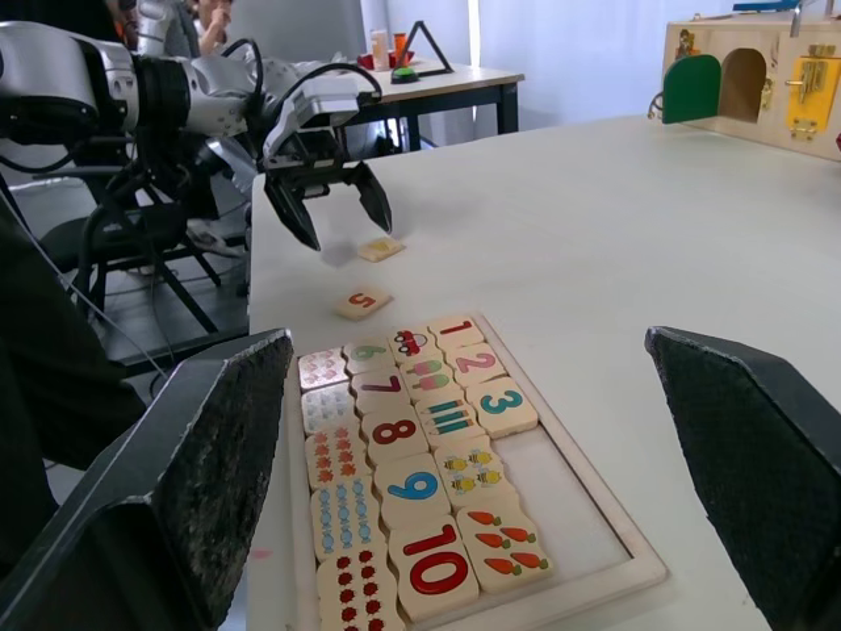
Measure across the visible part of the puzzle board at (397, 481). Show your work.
Physical span ~ 13.9 cm
Edge pixels: (284, 492), (589, 463)
Span in pixels = sqrt((589 - 284)**2 + (492 - 463)**2) = 306 px
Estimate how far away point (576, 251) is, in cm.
40.7
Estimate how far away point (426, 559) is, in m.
0.192
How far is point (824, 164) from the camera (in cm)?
51.0
